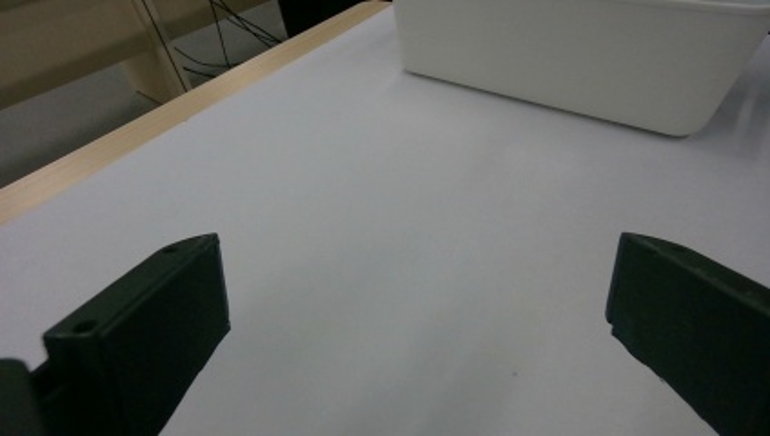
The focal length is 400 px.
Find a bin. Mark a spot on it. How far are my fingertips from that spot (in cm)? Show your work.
Where the fingertips would meet: pixel (418, 244), depth ≈ 11.4 cm
Bin: pixel (582, 62), depth ≈ 29.4 cm
Forward = object depth - fingertip depth = 29.4 - 11.4 = 18.0 cm
Right of the fingertips ≈ 13.8 cm
Down from the fingertips ≈ -12.5 cm
Straight-line distance = √(forward² + right² + down²) = √(18.0² + 13.8² + (-12.5)²) = 25.9 cm
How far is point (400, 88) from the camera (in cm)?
39.2
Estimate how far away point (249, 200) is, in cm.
29.0
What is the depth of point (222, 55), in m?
1.93
